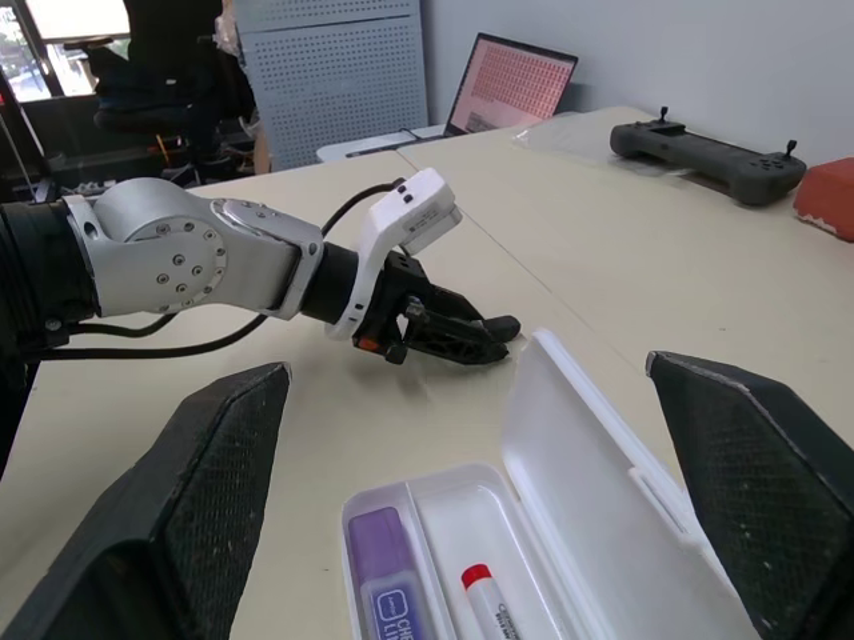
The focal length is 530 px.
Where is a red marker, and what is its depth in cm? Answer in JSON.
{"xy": [485, 594], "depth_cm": 23.6}
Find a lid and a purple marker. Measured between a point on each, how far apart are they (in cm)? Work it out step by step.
Lid: pixel (635, 563), depth ≈ 18.6 cm
Purple marker: pixel (387, 576), depth ≈ 24.2 cm
Offset in the image plane ≈ 9.7 cm
Depth offset = 24.2 - 18.6 = 5.6 cm
Straight-line distance = √(offset in the image plane² + depth offset²) = √(9.7² + 5.6²) = 11.2 cm
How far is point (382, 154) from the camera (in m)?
0.741
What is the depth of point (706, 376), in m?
0.084
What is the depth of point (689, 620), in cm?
16.3
